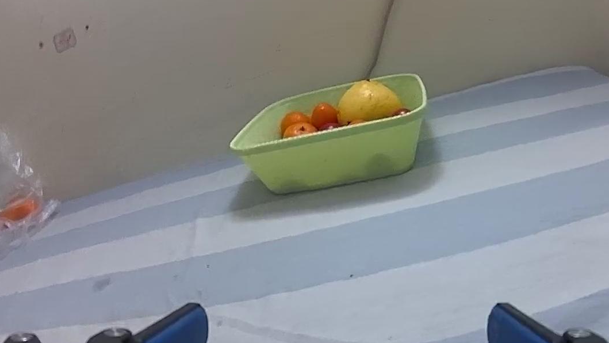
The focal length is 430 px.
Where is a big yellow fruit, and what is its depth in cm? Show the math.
Pixel: (370, 99)
Endpoints: (337, 105), (396, 95)
Span in pixels = sqrt((396 - 337)**2 + (105 - 95)**2) = 60 px
True span ~ 6.1 cm
Distance from the camera = focal length * true span / span in pixels = 430 * 6.1 / 60 = 43.7 cm
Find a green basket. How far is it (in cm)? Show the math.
Pixel: (379, 148)
Endpoints: (238, 154), (421, 119)
Span in pixels = sqrt((421 - 238)**2 + (154 - 119)**2) = 186 px
True span ~ 15.6 cm
Distance from the camera = focal length * true span / span in pixels = 430 * 15.6 / 186 = 36.1 cm
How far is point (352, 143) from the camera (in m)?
0.344
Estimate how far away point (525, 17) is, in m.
0.512
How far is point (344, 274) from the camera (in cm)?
27.3
